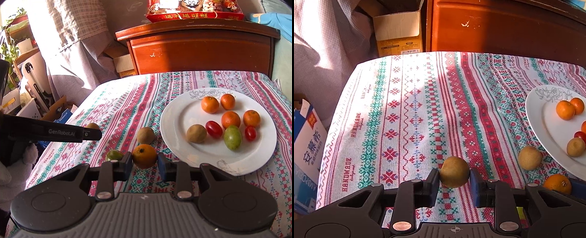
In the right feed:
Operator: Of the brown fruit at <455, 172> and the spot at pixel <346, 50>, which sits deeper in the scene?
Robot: The spot at pixel <346, 50> is farther.
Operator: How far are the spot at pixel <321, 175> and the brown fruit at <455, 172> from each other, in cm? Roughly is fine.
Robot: ~16 centimeters
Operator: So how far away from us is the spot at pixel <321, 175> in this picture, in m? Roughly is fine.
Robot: I'd estimate 0.18 meters.
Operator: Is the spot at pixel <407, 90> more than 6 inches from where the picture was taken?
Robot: yep
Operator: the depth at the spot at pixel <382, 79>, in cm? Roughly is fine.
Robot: About 30 centimeters from the camera.
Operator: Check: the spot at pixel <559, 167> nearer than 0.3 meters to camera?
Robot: yep
